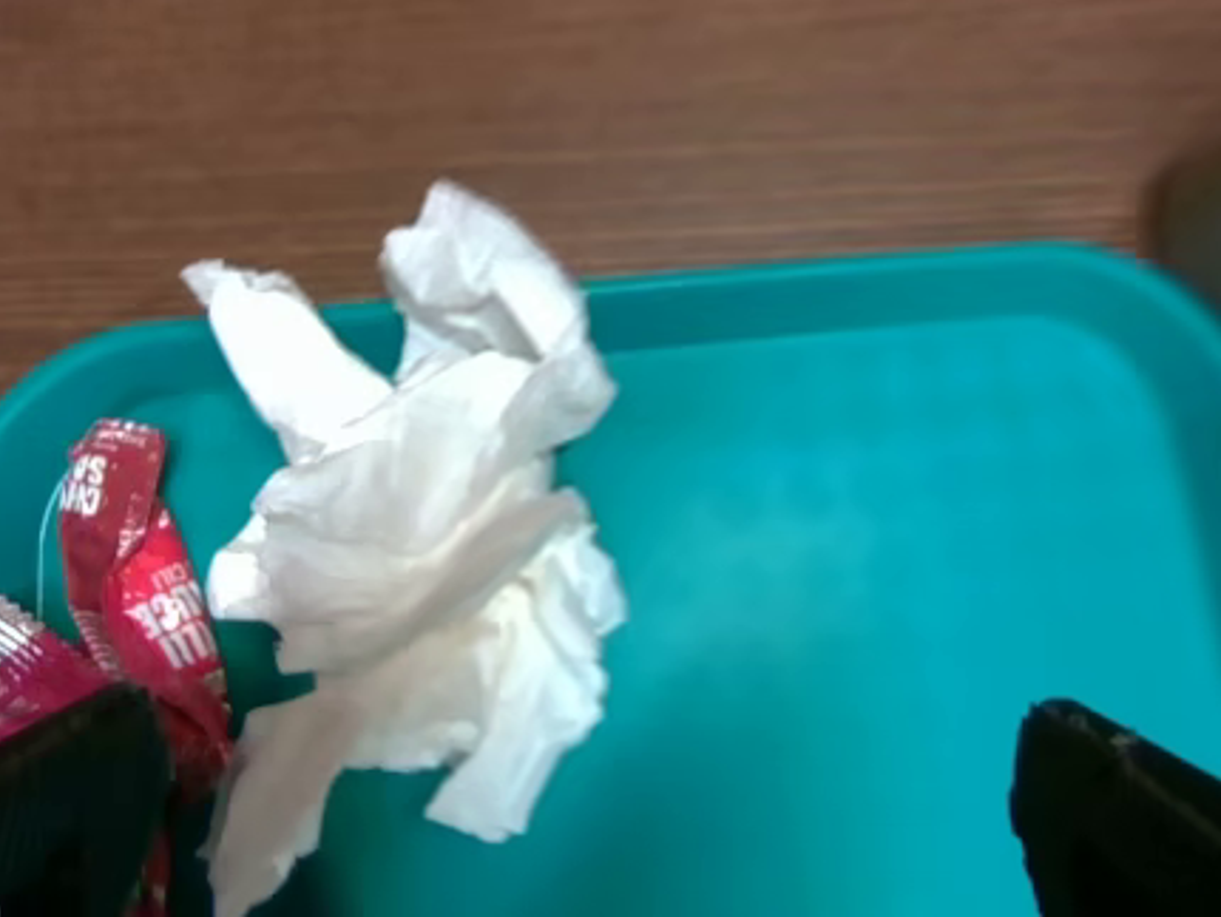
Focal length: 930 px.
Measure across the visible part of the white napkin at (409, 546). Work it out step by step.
Real span ≈ 7.5 cm
Opposite edges: (219, 554), (591, 539)
Span in pixels = √((591 − 219)² + (554 − 539)²) = 372 px
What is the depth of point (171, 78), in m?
0.246
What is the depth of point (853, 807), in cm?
20.6
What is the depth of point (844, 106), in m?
0.249
